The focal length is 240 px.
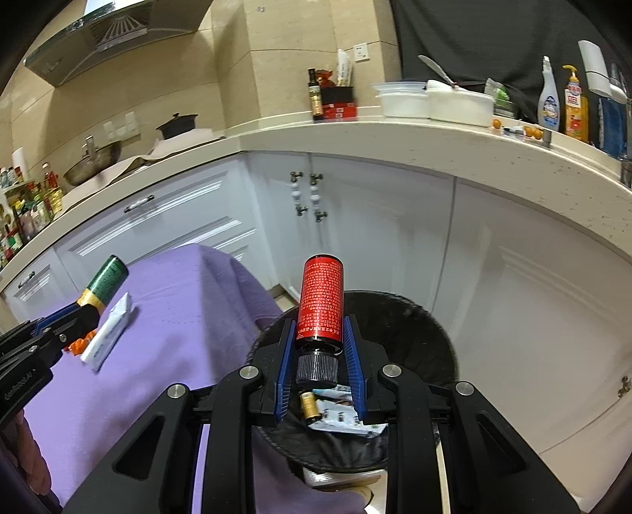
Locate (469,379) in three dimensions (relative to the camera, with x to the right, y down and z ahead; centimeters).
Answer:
(30.3, 22.9, 38.3)

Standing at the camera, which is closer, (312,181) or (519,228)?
(519,228)

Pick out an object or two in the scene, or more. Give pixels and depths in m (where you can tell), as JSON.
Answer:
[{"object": "range hood", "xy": [115, 35]}, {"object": "red bottle", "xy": [321, 302], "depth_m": 0.118}, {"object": "big metal pan", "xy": [91, 164]}, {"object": "long pale counter", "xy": [395, 146], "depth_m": 0.294}, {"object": "black pot", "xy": [177, 125], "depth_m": 0.765}]

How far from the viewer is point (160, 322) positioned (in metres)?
0.265

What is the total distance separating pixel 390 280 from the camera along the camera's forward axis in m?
0.483

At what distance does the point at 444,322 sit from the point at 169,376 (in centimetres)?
43.5

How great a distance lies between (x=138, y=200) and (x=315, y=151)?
605 millimetres

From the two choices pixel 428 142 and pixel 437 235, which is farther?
pixel 437 235

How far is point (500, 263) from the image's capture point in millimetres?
264

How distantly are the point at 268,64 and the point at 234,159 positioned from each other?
17.50 inches

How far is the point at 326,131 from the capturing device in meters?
0.388

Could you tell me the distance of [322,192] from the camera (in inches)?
21.15

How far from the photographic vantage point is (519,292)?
0.247m

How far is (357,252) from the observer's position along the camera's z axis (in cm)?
53.5

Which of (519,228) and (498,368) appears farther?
(498,368)

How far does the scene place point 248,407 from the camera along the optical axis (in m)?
0.064

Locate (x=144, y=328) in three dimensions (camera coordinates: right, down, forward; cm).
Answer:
(-23.4, 8.3, 25.5)

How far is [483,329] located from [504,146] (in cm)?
28.3
